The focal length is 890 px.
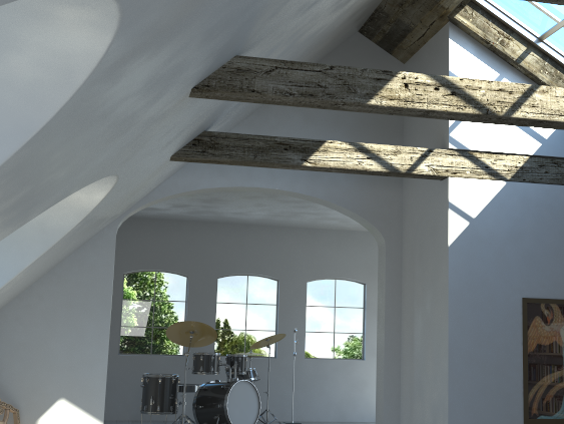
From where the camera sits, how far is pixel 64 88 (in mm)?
3531

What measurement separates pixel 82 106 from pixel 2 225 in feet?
4.20

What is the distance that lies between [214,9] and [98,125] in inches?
33.7

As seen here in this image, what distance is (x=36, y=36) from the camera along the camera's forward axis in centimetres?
326

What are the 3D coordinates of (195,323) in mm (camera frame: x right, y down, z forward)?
(-1022, 1324, 10698)

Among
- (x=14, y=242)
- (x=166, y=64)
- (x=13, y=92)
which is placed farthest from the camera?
(x=14, y=242)

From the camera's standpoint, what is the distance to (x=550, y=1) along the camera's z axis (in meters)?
3.70

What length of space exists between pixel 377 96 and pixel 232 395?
6370mm

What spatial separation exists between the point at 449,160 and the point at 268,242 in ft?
21.1

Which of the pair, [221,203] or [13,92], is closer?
[13,92]

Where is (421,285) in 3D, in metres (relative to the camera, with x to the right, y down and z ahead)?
(1.28, 0.67, 8.09)

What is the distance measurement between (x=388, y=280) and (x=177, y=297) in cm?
553

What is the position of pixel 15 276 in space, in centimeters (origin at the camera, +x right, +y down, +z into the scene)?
(-201, 48, 686)

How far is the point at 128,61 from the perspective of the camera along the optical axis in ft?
12.1

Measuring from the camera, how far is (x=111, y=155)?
208 inches

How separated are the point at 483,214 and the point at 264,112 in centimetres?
240

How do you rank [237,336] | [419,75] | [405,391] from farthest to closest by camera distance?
1. [237,336]
2. [405,391]
3. [419,75]

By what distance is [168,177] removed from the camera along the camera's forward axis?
27.4 ft

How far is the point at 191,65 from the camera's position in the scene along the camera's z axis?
4.66 m

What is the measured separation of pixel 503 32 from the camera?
772cm

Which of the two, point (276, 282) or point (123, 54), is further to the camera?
point (276, 282)

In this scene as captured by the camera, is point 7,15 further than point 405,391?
No

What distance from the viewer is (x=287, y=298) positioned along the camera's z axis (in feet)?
44.8
